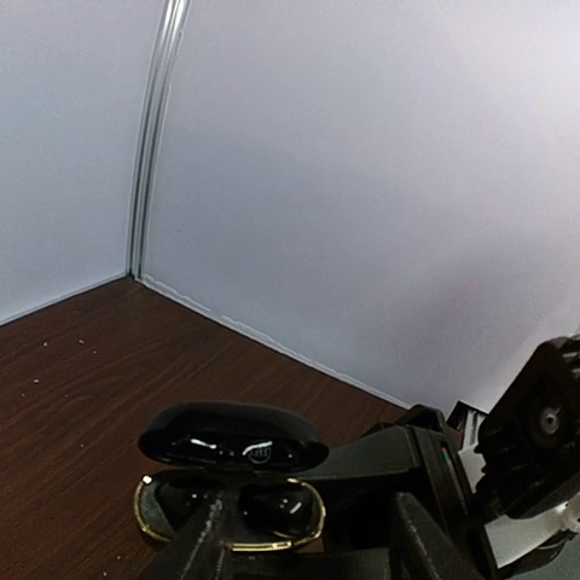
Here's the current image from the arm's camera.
From the jaws, how far left or right is the charging case @ (233, 436)? Roughly is fine.
20 millimeters left.
Estimate depth: the charging case @ (233, 436). Roughly is fine.
102 millimeters.
For the hand to aim right at the charging case @ (233, 436), up or down according to its camera?
Up.
